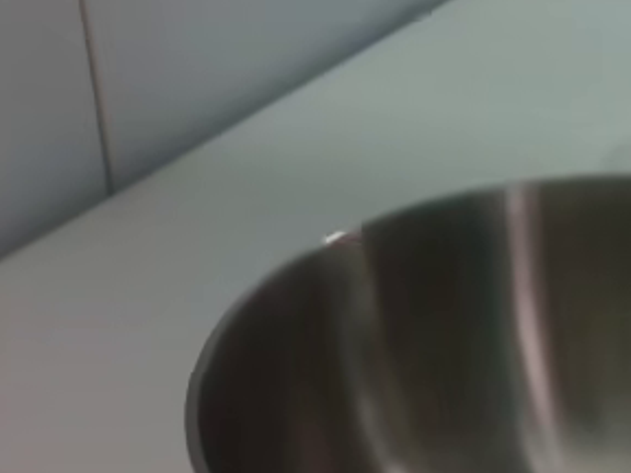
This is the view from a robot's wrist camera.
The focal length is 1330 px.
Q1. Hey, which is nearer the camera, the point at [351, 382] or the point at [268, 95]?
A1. the point at [351, 382]

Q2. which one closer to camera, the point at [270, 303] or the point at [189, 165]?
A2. the point at [270, 303]

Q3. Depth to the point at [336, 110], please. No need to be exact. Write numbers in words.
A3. seventy-five centimetres

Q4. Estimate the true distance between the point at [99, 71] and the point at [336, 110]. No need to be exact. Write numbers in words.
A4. fifteen centimetres

